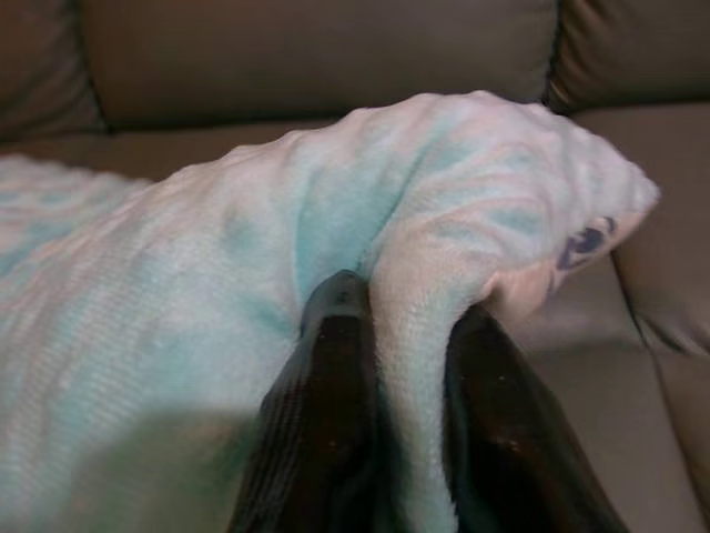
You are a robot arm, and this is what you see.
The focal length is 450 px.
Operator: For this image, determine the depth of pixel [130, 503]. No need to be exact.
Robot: Approx. 71 mm.
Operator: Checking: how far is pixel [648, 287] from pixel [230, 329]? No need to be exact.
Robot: Approx. 322 mm.
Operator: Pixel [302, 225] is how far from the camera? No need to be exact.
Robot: Approx. 108 mm.
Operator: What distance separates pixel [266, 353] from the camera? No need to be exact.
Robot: Approx. 85 mm.
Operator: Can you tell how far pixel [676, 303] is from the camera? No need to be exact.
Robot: Approx. 302 mm.
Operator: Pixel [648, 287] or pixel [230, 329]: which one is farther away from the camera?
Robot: Pixel [648, 287].
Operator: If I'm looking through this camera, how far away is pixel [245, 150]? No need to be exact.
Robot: Approx. 138 mm.
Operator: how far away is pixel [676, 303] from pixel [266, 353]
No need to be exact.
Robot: Approx. 318 mm.
